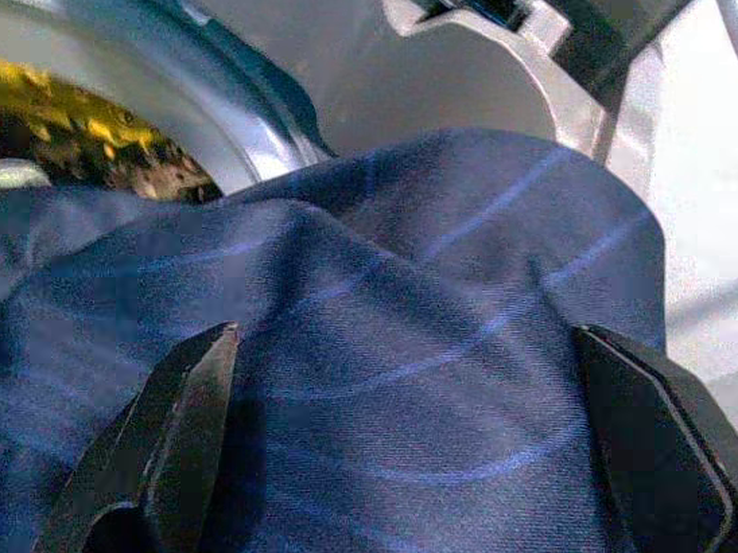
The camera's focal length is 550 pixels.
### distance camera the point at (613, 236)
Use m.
0.13

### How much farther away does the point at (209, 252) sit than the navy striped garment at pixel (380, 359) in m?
0.02

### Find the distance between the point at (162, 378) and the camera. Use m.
0.09

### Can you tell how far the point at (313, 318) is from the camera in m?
0.11

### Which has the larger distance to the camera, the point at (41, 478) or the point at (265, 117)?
point at (265, 117)

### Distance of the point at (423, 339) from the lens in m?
0.11

